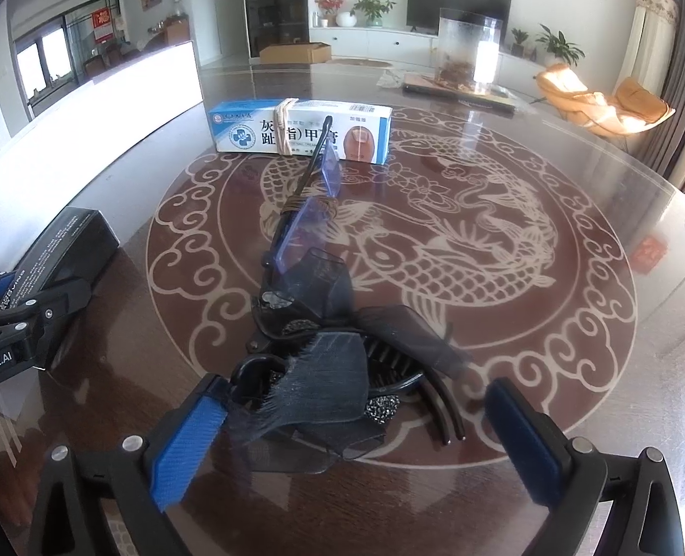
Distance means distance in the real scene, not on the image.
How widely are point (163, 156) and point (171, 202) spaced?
101mm

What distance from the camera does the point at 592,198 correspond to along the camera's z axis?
0.671ft

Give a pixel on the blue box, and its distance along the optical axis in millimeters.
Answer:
[301,127], 203 millimeters

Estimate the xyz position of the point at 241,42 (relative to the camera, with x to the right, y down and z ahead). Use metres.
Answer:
(-1.448, -3.317, 3.157)

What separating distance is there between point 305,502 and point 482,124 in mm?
361

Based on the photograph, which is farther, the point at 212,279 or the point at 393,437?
the point at 212,279

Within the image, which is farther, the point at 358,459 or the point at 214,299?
the point at 214,299

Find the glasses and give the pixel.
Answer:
(308, 219)

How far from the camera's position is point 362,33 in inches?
84.34

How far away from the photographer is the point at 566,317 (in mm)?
131

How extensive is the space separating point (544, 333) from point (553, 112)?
201.3 centimetres

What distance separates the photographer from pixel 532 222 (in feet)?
0.583

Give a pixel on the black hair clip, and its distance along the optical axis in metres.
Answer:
[330,377], 0.091 metres

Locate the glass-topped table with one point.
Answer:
[573,189]

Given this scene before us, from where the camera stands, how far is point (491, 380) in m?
0.113

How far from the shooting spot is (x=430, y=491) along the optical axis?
8.7 centimetres

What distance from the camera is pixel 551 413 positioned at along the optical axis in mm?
100

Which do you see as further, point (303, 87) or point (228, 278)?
point (303, 87)

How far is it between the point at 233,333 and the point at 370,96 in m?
0.323

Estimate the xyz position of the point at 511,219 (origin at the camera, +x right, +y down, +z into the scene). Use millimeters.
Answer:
(112, -41, 179)

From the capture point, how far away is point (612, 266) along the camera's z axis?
0.503 ft
